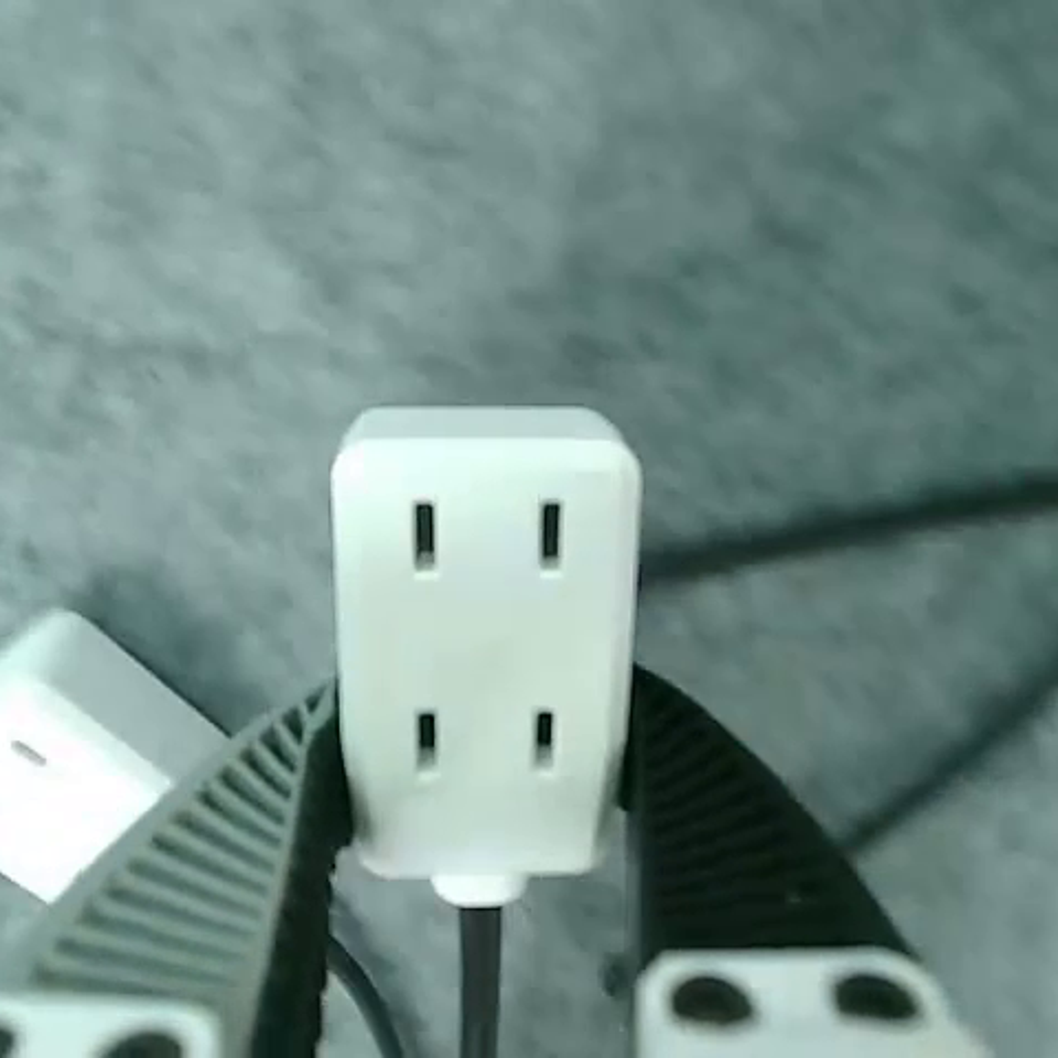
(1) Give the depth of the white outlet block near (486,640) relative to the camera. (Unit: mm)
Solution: 104 mm, roughly.
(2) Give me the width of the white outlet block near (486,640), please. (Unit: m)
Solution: Looks like 0.031 m.
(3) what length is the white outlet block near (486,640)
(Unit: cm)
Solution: My estimate is 5.8 cm.
